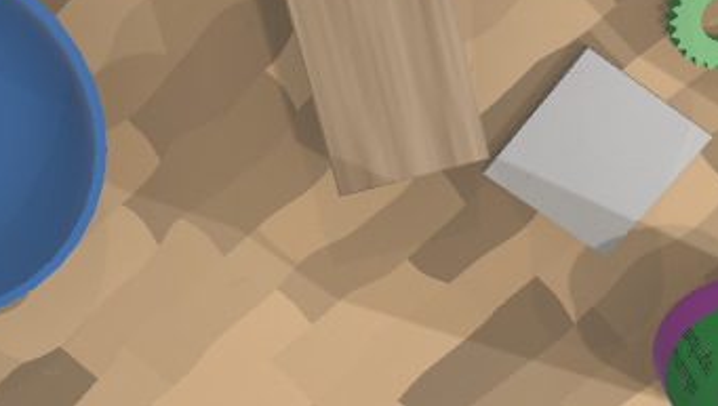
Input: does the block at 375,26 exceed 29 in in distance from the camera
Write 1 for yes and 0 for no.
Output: 0
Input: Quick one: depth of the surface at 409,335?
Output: 18.4 in
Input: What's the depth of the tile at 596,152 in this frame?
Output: 17.5 in
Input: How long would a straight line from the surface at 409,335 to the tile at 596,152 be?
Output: 3.1 in
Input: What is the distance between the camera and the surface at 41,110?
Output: 16.5 in
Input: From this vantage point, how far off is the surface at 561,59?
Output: 17.1 in
